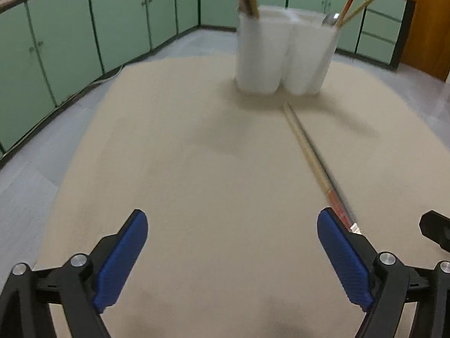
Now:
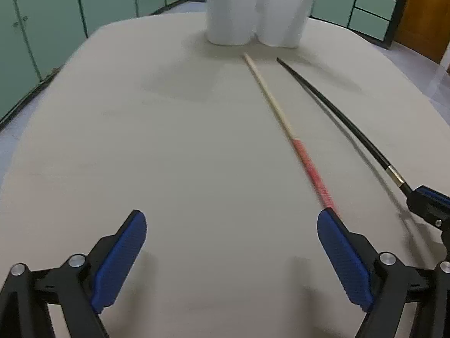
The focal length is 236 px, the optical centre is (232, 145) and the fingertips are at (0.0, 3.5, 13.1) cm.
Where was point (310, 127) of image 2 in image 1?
[336, 177]
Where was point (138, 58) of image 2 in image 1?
[174, 107]
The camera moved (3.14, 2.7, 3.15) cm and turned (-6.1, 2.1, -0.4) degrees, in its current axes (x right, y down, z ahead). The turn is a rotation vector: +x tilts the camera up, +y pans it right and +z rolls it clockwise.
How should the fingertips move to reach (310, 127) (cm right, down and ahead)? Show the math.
Same point in image 1: (336, 177)
Lens distortion: too large to triangulate
Depth ≈ 21.3 cm
Right of the camera ≈ 7.4 cm
Down from the camera ≈ -1.7 cm
Offset = (right, down, depth) - fingertips = (7.4, -1.7, 21.3) - (0.0, 3.5, 13.1) = (7.4, -5.2, 8.2) cm
Between the fingers? no
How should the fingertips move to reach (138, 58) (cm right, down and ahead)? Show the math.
Same point in image 1: (174, 107)
Lens distortion: too large to triangulate
Depth ≈ 28.1 cm
Right of the camera ≈ -12.5 cm
Down from the camera ≈ -11.5 cm
Offset = (right, down, depth) - fingertips = (-12.5, -11.5, 28.1) - (0.0, 3.5, 13.1) = (-12.5, -15.0, 15.0) cm
Between the fingers? no
